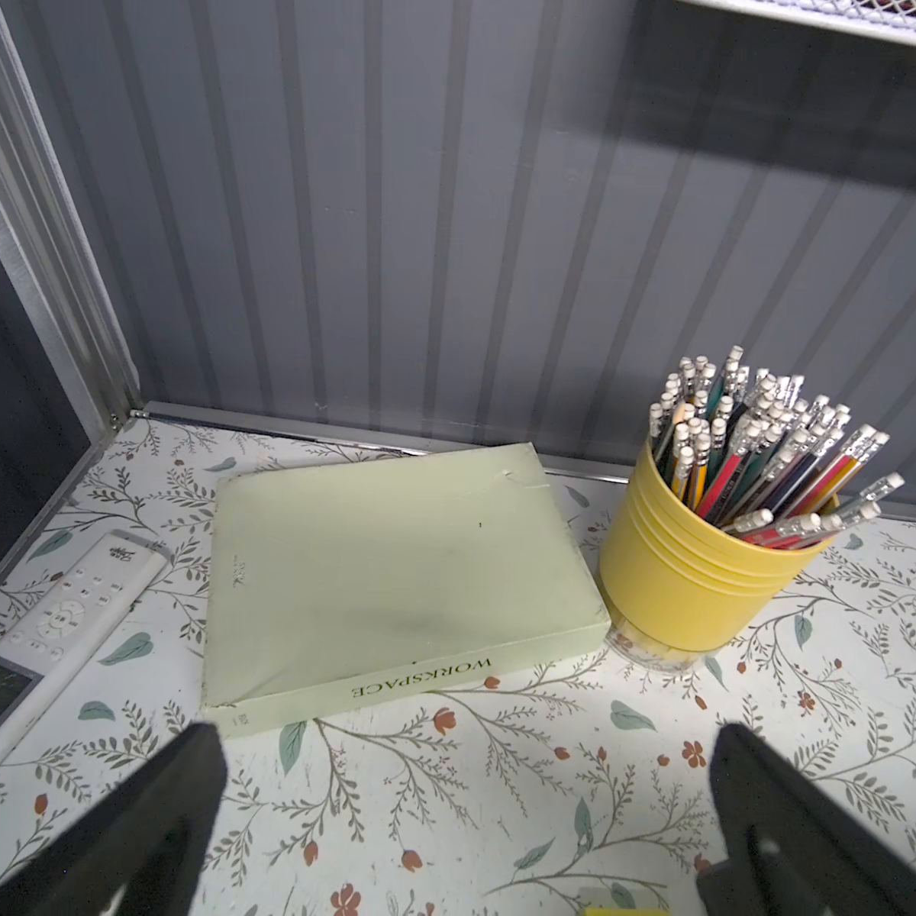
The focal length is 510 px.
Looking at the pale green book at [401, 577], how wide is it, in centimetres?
17.4 centimetres
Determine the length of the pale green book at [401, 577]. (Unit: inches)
10.5 inches
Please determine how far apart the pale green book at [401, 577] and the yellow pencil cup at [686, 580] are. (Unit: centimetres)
19.0 centimetres
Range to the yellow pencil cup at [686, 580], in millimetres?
311 millimetres
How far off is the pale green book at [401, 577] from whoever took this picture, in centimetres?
37.0 centimetres
